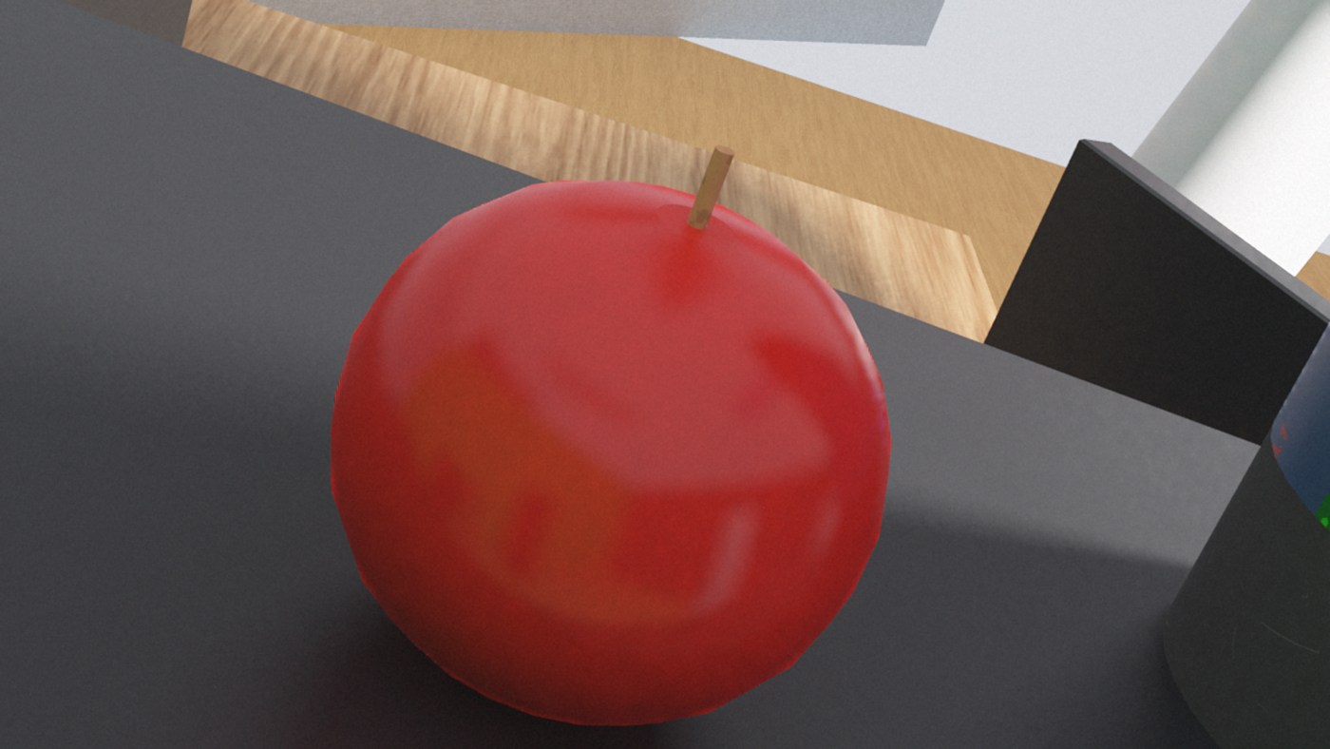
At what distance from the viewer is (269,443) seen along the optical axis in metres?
0.276

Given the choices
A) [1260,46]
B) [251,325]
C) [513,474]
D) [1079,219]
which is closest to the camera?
[513,474]

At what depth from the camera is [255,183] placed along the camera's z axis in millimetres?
351

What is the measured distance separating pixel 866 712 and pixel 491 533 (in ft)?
0.272

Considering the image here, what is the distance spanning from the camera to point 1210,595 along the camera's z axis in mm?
301

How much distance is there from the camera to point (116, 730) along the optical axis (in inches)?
8.38

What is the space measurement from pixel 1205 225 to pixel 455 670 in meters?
0.376

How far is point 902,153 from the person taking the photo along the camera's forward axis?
4.568 metres

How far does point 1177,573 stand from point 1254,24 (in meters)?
0.412

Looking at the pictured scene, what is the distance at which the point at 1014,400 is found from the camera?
383 millimetres

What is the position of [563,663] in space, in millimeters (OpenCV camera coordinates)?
(-12, 33, 213)

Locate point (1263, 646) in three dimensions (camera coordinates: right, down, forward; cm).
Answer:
(9.2, 4.2, 28.6)

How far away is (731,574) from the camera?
0.210 metres

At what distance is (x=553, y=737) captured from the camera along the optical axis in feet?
0.782

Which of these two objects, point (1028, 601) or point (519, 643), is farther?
point (1028, 601)

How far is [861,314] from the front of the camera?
0.396 m

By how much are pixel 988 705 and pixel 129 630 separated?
12.7 cm

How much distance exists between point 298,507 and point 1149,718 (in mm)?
136

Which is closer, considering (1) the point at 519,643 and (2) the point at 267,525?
(1) the point at 519,643

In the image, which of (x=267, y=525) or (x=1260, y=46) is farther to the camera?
(x=1260, y=46)

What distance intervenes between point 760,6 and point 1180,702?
4764mm

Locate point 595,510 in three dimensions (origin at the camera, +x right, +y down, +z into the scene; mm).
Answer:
(-8, 15, 204)

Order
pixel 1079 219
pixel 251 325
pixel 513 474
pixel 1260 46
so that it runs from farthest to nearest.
1. pixel 1260 46
2. pixel 1079 219
3. pixel 251 325
4. pixel 513 474
